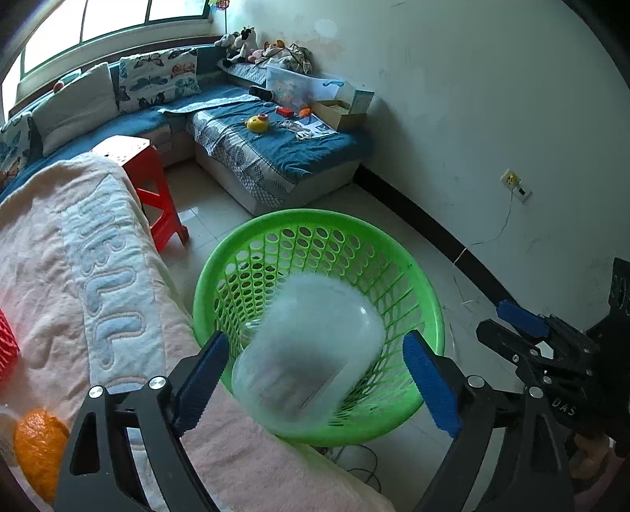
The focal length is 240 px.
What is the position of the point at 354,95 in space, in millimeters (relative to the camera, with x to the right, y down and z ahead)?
(210, -895, 1013)

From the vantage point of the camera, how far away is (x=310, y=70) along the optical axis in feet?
3.918

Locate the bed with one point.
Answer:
[99,276]

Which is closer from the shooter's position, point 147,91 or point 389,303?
point 389,303

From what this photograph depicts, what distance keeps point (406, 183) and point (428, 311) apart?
1.238 meters

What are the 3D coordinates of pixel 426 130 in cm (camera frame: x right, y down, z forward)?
(59.9, -73.5, 103.8)

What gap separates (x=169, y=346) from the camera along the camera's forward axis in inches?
5.75

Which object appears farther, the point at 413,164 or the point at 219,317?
the point at 413,164

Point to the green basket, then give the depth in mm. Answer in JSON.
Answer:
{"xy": [417, 276], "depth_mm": 293}

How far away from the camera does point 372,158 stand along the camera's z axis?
53.53 inches

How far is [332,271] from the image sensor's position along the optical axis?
0.374 metres

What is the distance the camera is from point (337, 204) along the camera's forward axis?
52.86 inches

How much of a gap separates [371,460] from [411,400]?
71.1 cm

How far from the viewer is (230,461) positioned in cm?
11.3

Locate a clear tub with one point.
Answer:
(309, 355)

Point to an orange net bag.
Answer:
[37, 449]

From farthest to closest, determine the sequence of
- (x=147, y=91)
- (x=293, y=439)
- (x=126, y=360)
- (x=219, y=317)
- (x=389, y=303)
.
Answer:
(x=147, y=91)
(x=389, y=303)
(x=219, y=317)
(x=293, y=439)
(x=126, y=360)

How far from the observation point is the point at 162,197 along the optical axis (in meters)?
0.732

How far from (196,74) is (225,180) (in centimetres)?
110.5

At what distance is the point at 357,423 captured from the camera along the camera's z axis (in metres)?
0.179

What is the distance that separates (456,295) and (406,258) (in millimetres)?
1127
